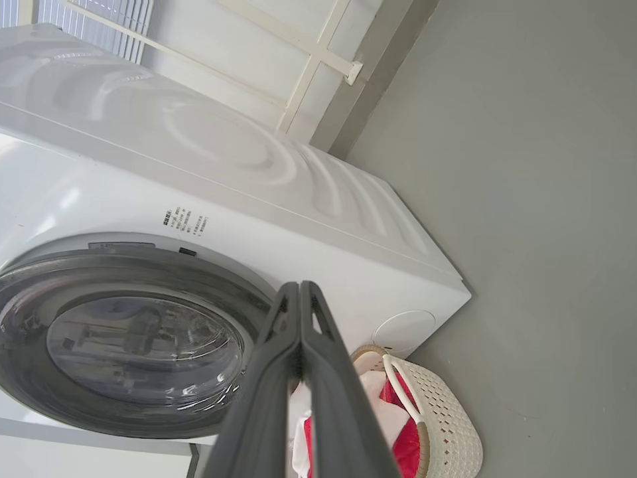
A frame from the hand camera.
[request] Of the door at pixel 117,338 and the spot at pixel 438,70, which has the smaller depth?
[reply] The door at pixel 117,338 is closer.
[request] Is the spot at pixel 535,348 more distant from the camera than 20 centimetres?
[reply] yes
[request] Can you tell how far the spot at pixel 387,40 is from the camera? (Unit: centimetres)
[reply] Looks like 99.3 centimetres.
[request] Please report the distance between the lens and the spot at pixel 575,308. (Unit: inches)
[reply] Maybe 16.6 inches.
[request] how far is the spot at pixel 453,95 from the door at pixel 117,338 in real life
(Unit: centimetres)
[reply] Close to 83.6 centimetres.
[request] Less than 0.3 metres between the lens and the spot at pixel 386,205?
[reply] no
